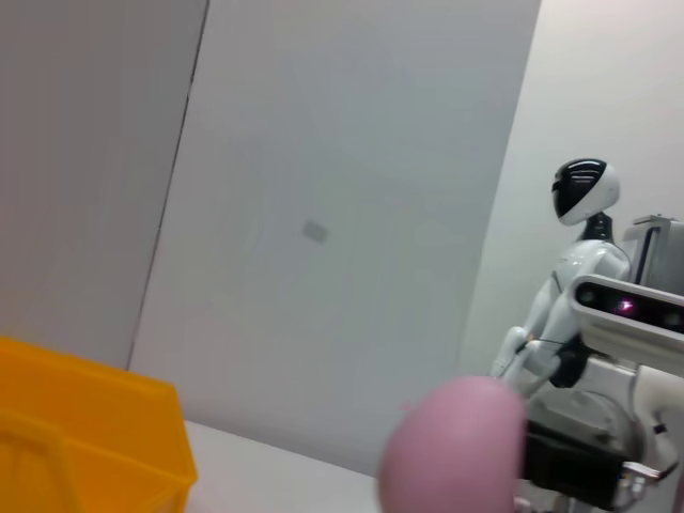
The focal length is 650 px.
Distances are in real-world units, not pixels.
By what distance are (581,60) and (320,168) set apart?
2.037 m

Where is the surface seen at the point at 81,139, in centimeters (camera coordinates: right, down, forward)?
(-24.4, -11.6, 63.3)

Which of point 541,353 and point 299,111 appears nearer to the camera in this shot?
point 299,111

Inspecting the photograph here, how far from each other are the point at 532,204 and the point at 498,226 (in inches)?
5.95

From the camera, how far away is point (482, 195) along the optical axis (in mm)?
793

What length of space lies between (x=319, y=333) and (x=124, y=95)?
1.155 ft

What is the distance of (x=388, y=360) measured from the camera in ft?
2.607

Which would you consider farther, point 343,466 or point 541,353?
point 541,353

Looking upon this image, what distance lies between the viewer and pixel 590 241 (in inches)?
76.31

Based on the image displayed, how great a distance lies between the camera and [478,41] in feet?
2.600

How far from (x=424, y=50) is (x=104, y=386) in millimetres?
543

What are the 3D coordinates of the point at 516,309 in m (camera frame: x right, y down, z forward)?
(0.698, 0.191, 2.517)

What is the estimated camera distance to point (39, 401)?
50.9cm

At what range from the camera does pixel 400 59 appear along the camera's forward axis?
2.629ft

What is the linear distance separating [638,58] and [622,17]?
0.165 metres

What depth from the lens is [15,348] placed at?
0.516 meters

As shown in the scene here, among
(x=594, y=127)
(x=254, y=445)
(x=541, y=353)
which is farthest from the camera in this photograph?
(x=594, y=127)

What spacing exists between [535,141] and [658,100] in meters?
0.470

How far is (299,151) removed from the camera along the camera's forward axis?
2.665 ft

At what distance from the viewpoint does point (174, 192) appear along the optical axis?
829 mm

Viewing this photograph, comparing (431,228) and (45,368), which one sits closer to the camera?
(45,368)

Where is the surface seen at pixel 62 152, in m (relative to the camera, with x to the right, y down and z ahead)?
(-0.253, -0.100, 0.609)

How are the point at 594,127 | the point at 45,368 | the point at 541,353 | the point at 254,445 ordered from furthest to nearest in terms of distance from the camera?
the point at 594,127 → the point at 541,353 → the point at 254,445 → the point at 45,368
